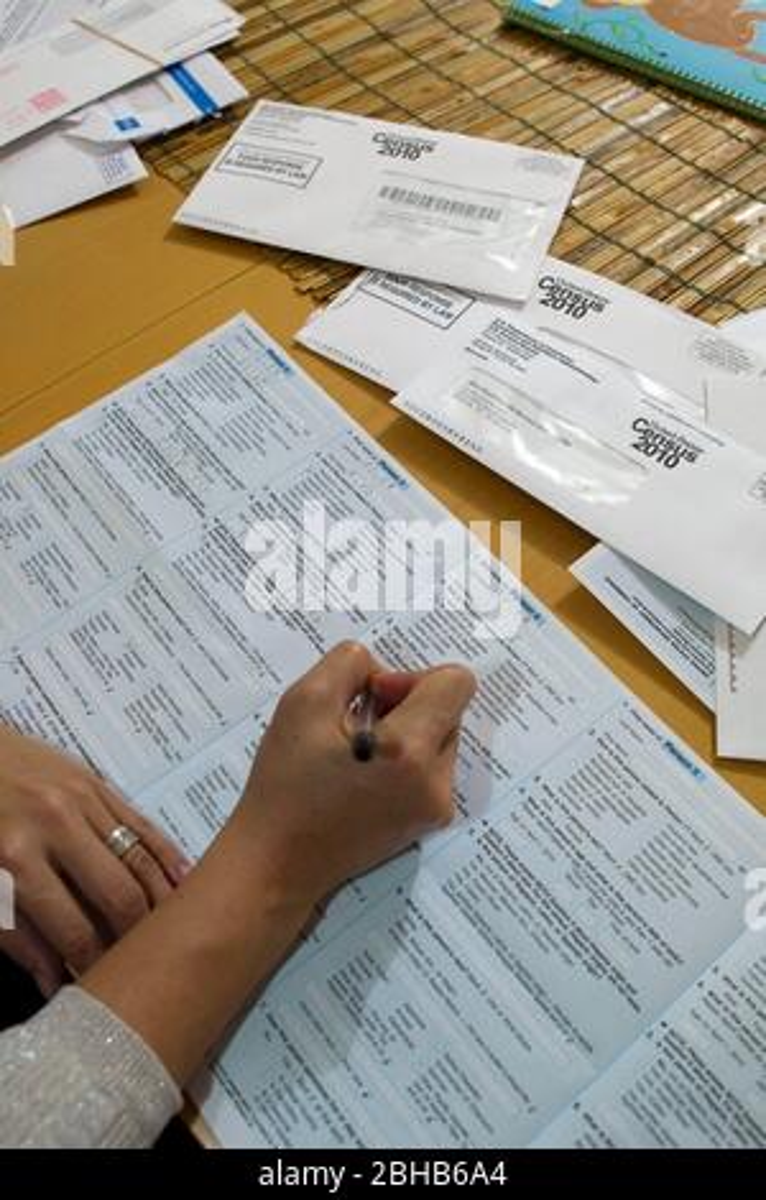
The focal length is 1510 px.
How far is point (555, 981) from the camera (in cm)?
73.1
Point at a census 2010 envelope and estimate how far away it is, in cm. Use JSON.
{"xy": [386, 195], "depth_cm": 97.4}
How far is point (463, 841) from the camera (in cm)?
76.6
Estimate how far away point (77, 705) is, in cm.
81.5
